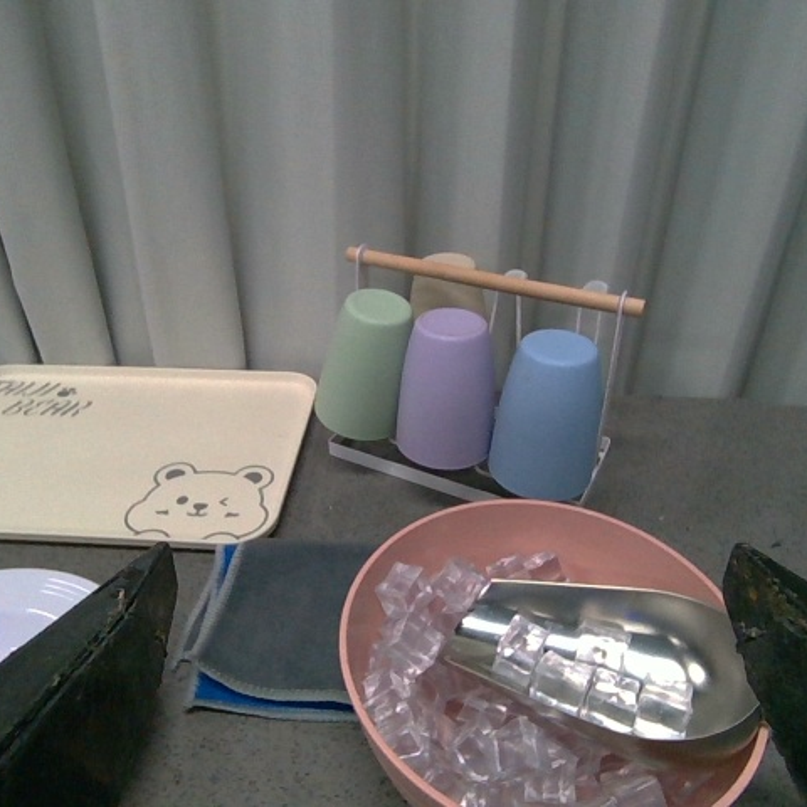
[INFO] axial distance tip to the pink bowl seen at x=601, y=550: 225 mm
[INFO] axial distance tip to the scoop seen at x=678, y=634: 147 mm
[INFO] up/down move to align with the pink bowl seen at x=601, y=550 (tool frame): 199 mm down
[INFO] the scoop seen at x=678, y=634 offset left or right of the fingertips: 133 mm to the right
